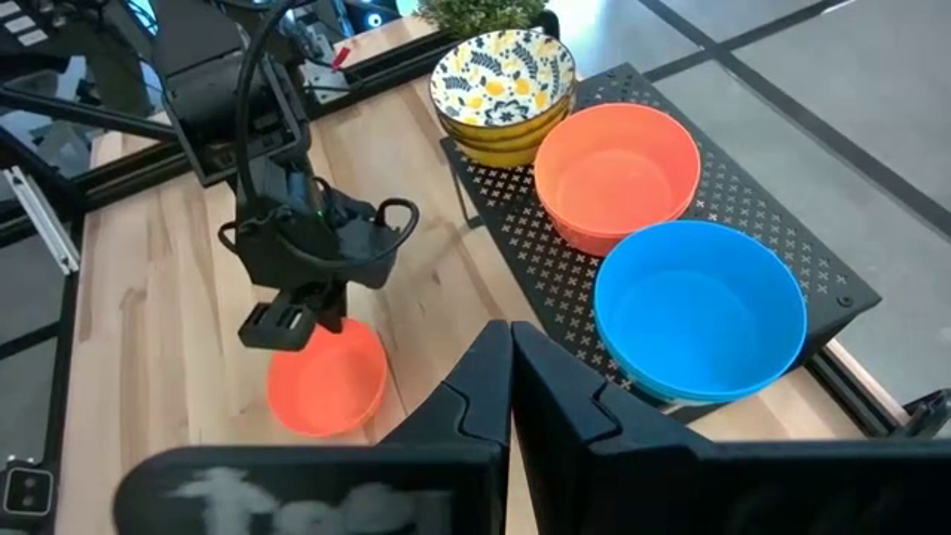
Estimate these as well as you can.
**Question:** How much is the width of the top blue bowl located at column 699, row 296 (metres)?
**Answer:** 0.119 metres

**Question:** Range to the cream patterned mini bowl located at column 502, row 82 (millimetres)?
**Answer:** 445 millimetres

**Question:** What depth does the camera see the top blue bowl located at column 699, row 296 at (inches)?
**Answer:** 13.0 inches

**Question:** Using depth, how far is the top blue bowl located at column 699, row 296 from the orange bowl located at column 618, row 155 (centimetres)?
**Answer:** 13.9 centimetres

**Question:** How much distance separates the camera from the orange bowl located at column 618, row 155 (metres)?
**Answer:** 0.404 metres

